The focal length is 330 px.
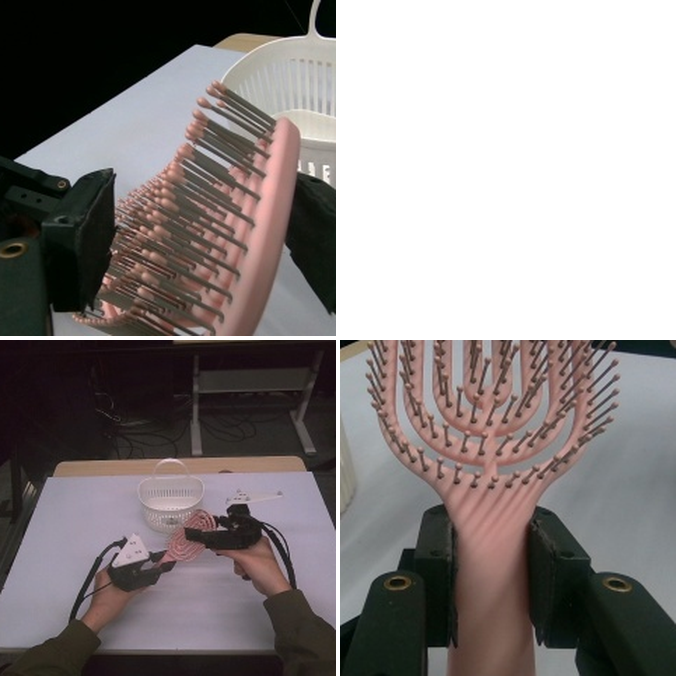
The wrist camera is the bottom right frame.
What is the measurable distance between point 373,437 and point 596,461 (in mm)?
192

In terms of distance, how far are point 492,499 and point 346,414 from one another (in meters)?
0.288

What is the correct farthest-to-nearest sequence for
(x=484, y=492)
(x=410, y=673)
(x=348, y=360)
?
(x=348, y=360)
(x=484, y=492)
(x=410, y=673)

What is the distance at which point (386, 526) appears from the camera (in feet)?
0.686

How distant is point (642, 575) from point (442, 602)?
15.3cm

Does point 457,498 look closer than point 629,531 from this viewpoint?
Yes

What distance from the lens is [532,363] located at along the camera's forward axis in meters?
0.088

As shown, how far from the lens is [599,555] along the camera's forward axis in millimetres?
206

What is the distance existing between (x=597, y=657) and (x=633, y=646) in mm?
16

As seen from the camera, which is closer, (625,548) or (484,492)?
(484,492)

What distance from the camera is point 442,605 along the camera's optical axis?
3.02 inches

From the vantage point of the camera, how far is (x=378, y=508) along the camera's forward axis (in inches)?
8.69

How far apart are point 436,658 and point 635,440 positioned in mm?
239

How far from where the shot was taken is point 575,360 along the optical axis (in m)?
0.092

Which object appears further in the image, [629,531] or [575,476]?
[575,476]

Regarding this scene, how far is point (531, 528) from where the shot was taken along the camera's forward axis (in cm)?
9.3

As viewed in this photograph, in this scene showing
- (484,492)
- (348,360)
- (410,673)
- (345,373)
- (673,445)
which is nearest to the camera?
(410,673)

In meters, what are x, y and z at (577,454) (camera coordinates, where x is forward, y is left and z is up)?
(0.094, -0.018, 0.015)

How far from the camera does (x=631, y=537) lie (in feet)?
0.718

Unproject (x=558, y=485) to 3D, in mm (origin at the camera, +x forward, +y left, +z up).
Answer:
(249, -36, 16)

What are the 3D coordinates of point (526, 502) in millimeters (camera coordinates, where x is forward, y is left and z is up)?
(91, -5, 1)

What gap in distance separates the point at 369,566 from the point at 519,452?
14.0 centimetres

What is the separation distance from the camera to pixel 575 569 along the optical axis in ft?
0.253
